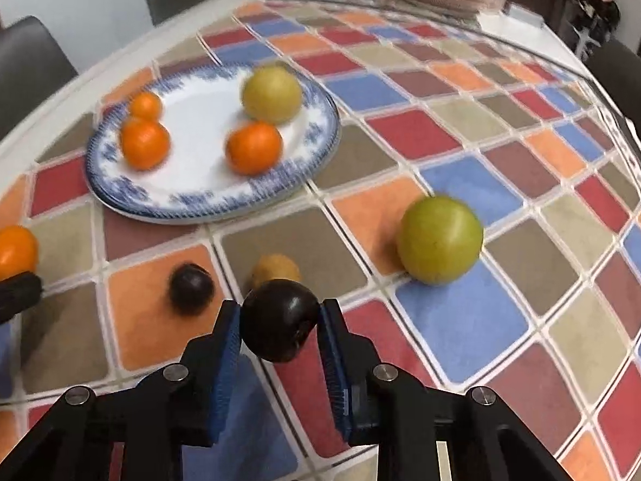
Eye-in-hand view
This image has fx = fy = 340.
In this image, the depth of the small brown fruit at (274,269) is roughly 16 centimetres.
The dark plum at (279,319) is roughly 3 centimetres across.
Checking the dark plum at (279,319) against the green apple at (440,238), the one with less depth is the dark plum.
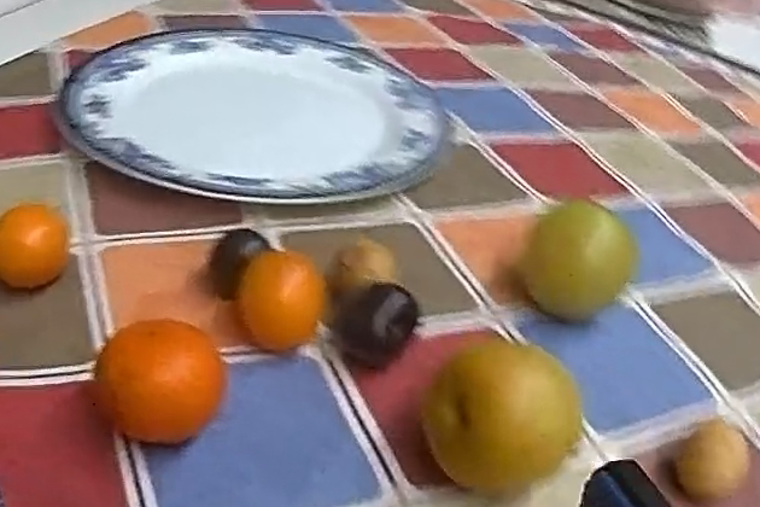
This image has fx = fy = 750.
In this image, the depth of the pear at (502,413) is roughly 20 centimetres.
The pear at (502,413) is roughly 5 centimetres across.
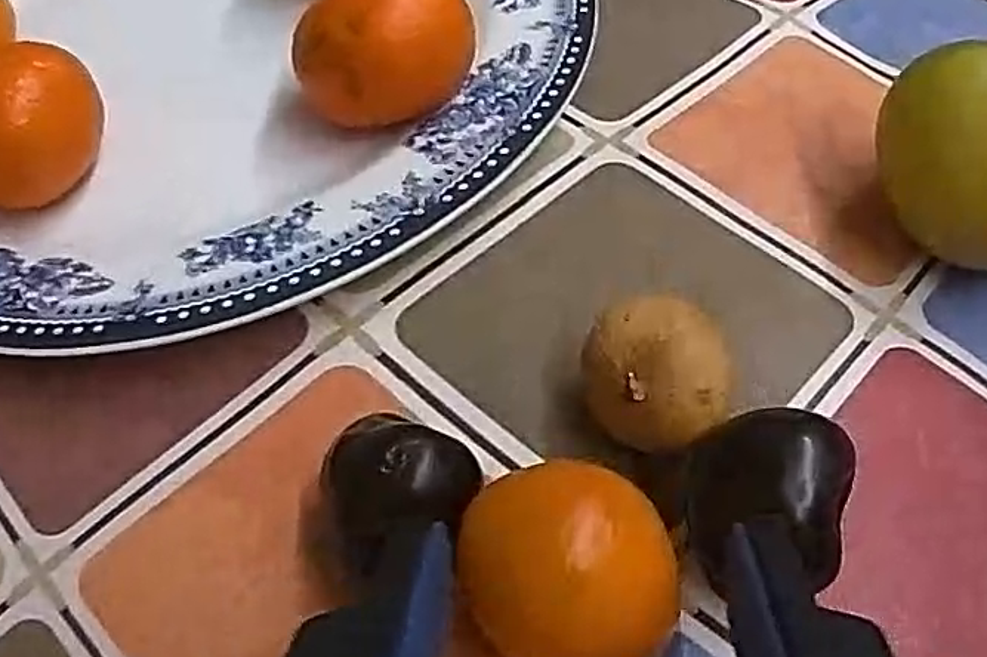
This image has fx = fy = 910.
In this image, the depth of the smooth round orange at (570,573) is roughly 12 centimetres.
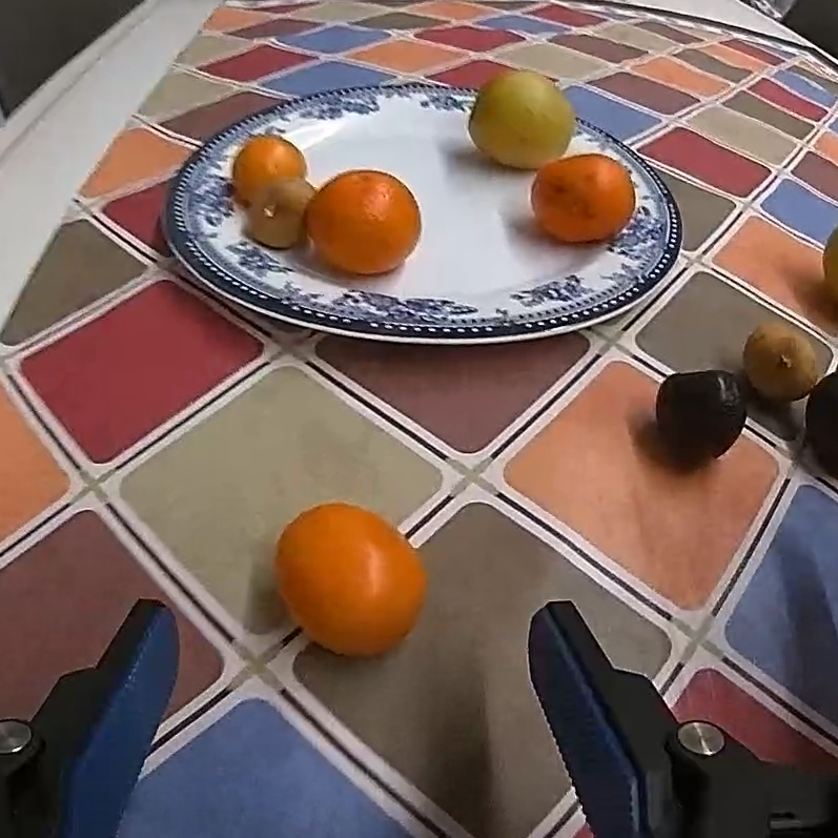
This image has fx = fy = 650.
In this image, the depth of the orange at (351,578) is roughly 13 centimetres.
